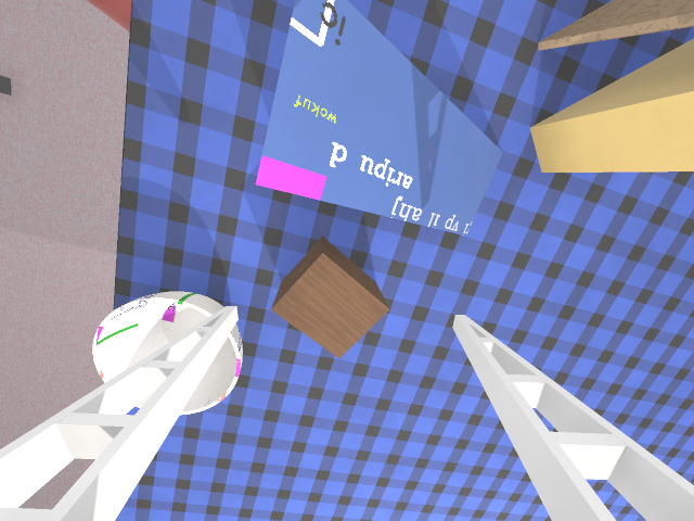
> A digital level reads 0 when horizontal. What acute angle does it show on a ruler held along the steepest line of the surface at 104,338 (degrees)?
82°
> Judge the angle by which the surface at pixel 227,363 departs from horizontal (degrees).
63°
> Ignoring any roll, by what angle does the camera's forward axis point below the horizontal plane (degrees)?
72°
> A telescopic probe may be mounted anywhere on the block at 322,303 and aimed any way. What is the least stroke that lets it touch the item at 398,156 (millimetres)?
30 mm
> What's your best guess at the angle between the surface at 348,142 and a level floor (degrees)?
36°
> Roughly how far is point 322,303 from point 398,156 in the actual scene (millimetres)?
89 mm
